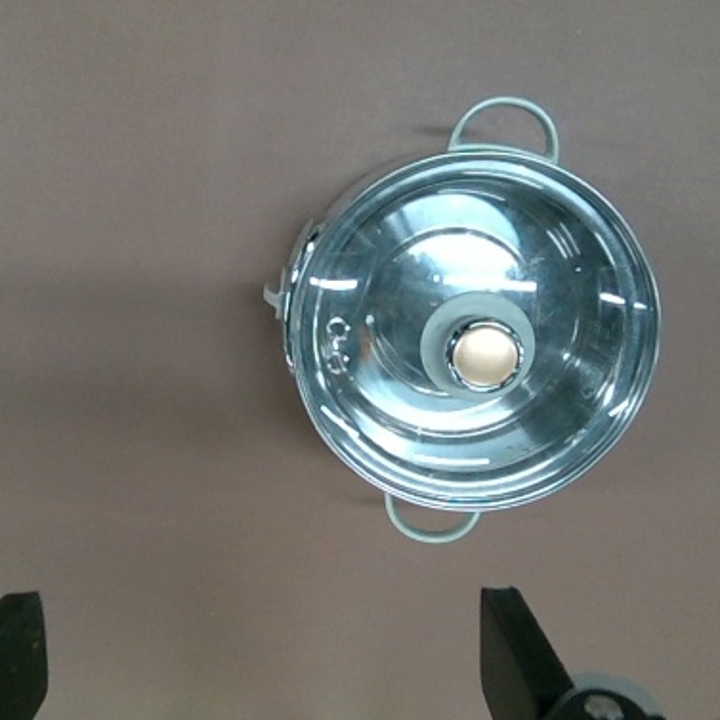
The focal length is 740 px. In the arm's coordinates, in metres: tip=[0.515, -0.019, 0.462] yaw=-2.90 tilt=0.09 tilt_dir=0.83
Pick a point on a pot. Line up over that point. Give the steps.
Pot: at (466, 310)
Spot straight below the gripper: (329, 337)
Gap right in the image ~ 0.085 m
Gap up in the image ~ 0.026 m
Image right, in the arm's axes = (cos(yaw), sin(yaw)) = (cos(-2.90), sin(-2.90)) = (-0.971, -0.239)
Image up, in the arm's axes = (-sin(yaw), cos(yaw)) = (0.239, -0.971)
Move = gap right * image right + gap up * image up = 0.085 * (-0.971, -0.239) + 0.026 * (0.239, -0.971) = (-0.076, -0.046) m
Target = tip + move = (0.515, -0.019) + (-0.076, -0.046) = (0.439, -0.065) m
Length of the move = sqrt((-0.076)**2 + (-0.046)**2) = 0.089 m
Lined up before moving (within 0.02 m)? 0.089 >= 0.02, so no
